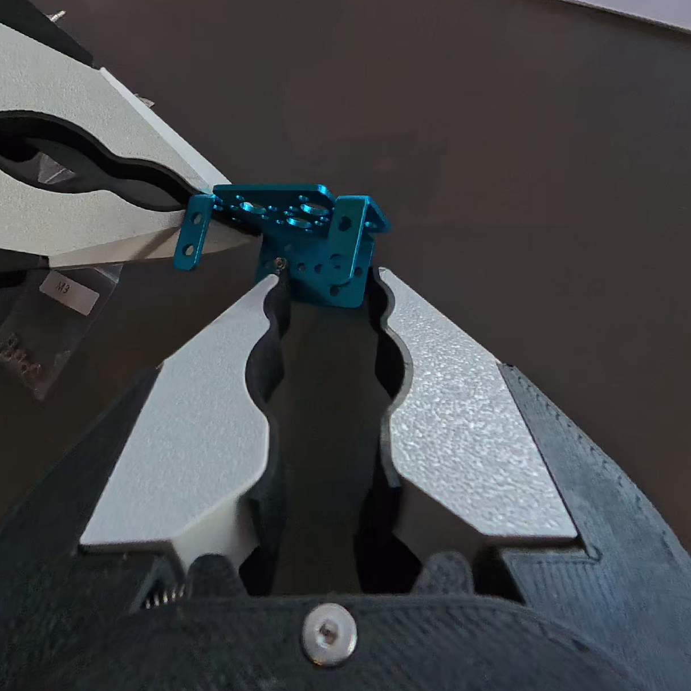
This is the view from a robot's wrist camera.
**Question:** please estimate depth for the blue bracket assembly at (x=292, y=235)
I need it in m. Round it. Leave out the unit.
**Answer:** 0.14

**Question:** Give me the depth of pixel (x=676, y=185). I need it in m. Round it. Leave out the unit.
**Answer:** 0.14

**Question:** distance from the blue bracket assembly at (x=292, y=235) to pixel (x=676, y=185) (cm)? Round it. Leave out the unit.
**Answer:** 12

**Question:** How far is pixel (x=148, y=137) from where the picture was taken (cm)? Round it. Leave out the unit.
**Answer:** 13

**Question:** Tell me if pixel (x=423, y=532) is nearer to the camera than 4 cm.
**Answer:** Nope

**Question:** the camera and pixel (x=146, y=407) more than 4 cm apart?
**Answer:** Yep

